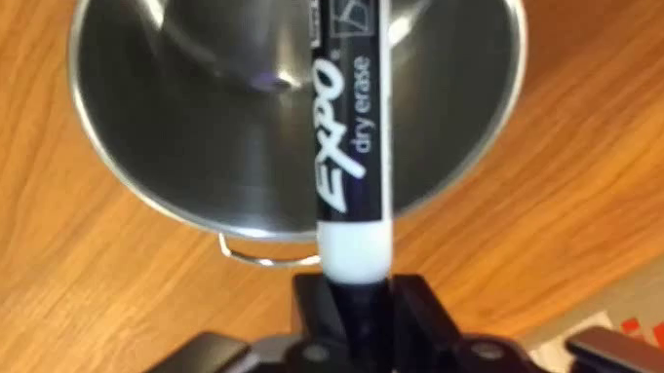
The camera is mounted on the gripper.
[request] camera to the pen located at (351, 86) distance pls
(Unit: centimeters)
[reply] Roughly 14.9 cm from the viewpoint.
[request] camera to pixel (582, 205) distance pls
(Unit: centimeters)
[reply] Roughly 28.1 cm from the viewpoint.
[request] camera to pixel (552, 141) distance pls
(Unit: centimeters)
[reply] Roughly 25.9 cm from the viewpoint.
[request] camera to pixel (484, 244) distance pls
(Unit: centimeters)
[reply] Roughly 29.5 cm from the viewpoint.
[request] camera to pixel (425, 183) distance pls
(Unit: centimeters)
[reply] Roughly 18.1 cm from the viewpoint.
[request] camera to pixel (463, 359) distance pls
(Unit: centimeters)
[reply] Roughly 12.5 cm from the viewpoint.
